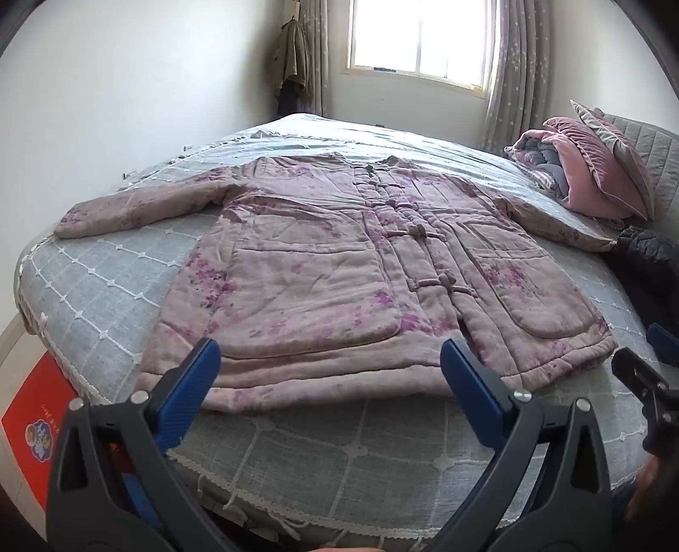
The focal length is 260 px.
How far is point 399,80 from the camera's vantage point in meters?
2.021

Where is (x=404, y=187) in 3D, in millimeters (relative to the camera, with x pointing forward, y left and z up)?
(510, -155, 170)

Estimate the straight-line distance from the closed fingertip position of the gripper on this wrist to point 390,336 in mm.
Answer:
74

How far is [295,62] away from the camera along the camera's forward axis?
176.7 cm

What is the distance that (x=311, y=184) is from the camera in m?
0.501

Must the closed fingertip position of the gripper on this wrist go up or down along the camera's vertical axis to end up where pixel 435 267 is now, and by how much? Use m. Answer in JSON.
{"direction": "up", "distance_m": 0.037}

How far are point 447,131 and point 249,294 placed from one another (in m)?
2.678

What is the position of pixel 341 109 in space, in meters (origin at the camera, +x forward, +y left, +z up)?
(2.344, -0.127, 1.640)

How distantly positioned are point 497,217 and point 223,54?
7.006ft

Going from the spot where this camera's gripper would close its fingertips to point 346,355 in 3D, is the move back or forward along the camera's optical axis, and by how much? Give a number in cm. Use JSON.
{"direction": "forward", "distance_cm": 4.5}

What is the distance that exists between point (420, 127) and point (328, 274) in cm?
257.9

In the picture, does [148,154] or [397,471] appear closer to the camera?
[397,471]

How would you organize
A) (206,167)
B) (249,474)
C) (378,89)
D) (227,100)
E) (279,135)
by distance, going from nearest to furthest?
1. (249,474)
2. (206,167)
3. (279,135)
4. (227,100)
5. (378,89)

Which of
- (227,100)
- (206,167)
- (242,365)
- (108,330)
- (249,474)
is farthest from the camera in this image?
(227,100)

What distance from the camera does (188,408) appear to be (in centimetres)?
7.3

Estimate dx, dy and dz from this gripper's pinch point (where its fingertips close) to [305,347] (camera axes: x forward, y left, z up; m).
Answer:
(0.058, 0.017, -0.024)

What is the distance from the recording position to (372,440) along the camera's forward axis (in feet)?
0.527

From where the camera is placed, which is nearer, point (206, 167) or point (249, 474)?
point (249, 474)

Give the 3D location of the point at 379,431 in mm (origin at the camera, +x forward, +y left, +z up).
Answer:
(167, -38, -122)

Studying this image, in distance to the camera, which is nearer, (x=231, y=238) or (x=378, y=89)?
(x=231, y=238)

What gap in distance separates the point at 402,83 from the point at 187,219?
2.553 meters

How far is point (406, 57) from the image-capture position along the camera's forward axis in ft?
6.262

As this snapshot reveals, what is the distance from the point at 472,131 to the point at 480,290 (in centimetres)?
260.1

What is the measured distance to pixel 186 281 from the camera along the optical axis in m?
0.249

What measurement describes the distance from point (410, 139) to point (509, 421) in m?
1.401

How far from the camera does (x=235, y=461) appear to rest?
0.144 meters

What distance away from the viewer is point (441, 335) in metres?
0.199
